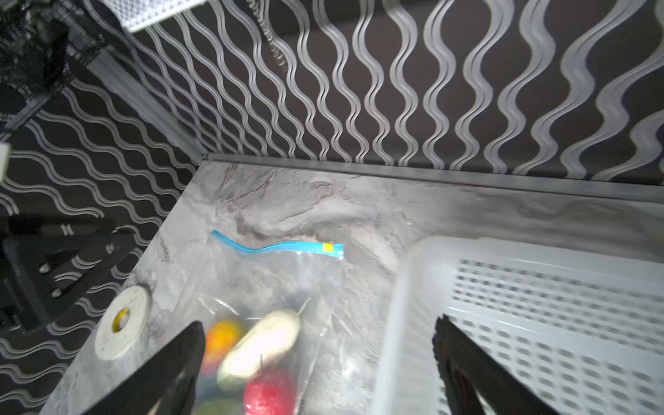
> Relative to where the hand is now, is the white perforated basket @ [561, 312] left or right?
right
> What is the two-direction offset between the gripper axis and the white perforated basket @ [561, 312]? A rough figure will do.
22 centimetres right, 9 centimetres down
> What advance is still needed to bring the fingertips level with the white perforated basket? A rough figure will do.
around 8 centimetres
